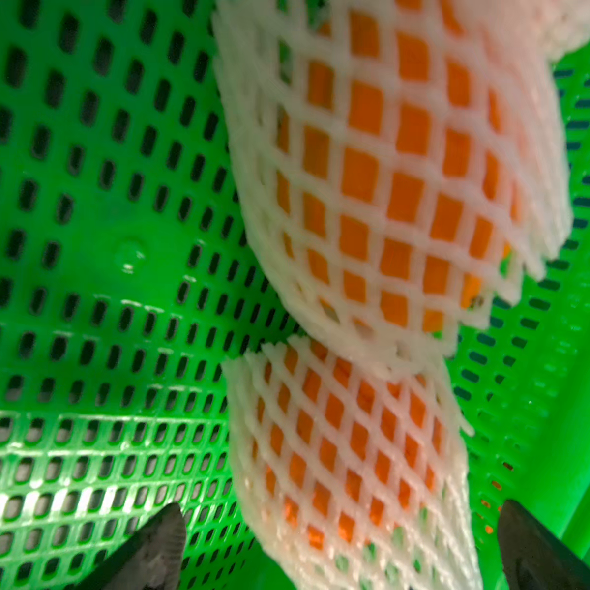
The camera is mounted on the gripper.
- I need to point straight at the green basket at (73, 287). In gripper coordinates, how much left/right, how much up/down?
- left by 7.1cm; up by 5.4cm
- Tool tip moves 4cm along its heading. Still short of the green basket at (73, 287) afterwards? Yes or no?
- no
